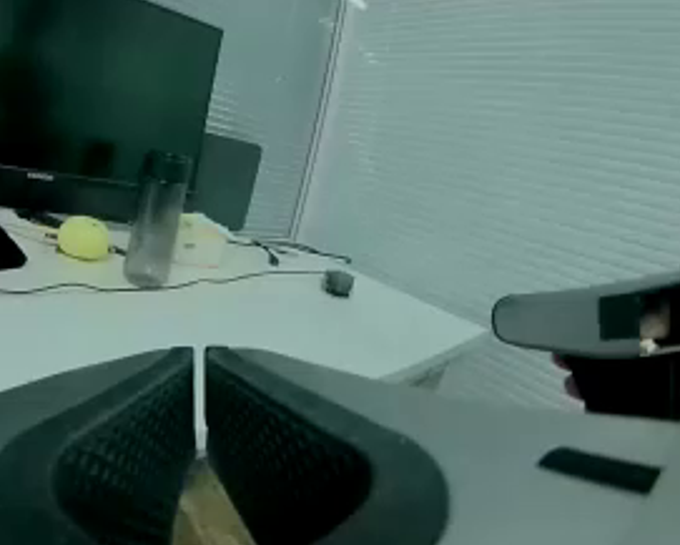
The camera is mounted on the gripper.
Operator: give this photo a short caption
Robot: gripper facing an office desk
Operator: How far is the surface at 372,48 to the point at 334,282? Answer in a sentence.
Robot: The segment joining the surface at 372,48 and the point at 334,282 has a length of 70.2 cm.
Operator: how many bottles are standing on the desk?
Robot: just one
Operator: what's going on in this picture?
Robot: a dark gripper is in front of a white desk that has a monitor, a clear bottle, a round yellow object and some cables on it, with closed blinds behind.
